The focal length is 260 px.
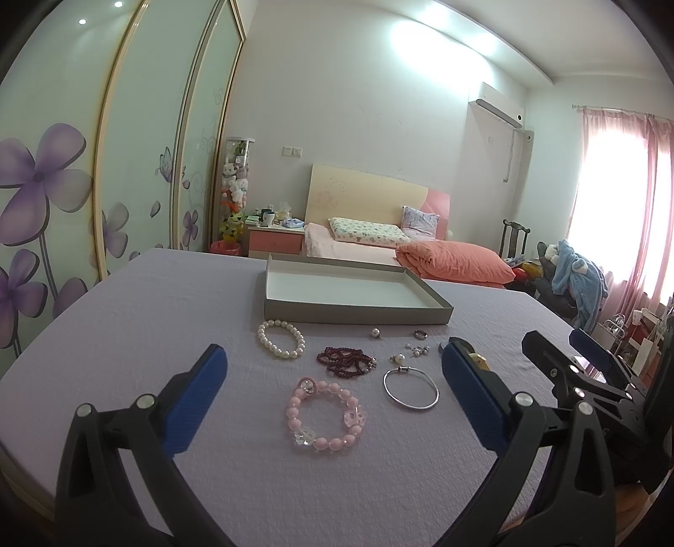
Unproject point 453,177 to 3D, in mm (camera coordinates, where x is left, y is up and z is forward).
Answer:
(-1282, 1064, 2471)

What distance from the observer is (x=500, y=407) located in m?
0.06

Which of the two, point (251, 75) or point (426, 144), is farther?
point (426, 144)

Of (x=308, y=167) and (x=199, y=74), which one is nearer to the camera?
(x=199, y=74)

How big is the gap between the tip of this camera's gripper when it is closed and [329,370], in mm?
179

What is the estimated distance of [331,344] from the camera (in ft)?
1.12

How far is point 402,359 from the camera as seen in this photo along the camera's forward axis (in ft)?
1.06

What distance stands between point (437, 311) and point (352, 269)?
0.737 feet

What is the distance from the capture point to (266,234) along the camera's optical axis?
203.2 cm

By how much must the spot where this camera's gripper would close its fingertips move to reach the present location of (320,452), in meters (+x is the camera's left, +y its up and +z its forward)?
(0.013, -0.120, 0.056)

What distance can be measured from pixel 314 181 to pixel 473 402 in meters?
2.32

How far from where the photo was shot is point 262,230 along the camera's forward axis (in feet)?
6.58

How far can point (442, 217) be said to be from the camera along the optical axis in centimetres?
253.7

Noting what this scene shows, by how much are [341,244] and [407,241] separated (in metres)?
0.56

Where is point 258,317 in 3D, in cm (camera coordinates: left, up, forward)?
(11.4, -6.3, 36.9)

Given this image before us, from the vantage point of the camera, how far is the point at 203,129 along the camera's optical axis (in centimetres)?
149.6

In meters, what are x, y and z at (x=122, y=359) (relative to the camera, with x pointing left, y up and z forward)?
(0.250, -0.100, 0.214)

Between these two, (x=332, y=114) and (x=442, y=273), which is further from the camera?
(x=332, y=114)

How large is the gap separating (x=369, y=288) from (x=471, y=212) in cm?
270.8

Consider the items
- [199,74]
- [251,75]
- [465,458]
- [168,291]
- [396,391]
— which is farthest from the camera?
[251,75]

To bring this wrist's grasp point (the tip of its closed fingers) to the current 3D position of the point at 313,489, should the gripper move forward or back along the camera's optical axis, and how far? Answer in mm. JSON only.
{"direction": "forward", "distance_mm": 21}

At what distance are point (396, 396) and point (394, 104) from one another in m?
2.61

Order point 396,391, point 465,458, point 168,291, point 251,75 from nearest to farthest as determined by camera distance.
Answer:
point 465,458 → point 396,391 → point 168,291 → point 251,75

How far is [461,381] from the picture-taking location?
9.0 centimetres

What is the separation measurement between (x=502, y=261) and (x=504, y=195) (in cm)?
183.5

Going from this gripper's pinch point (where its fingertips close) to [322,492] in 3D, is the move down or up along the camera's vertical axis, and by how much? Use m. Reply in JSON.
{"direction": "down", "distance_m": 0.136}

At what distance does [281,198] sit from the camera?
7.447 feet
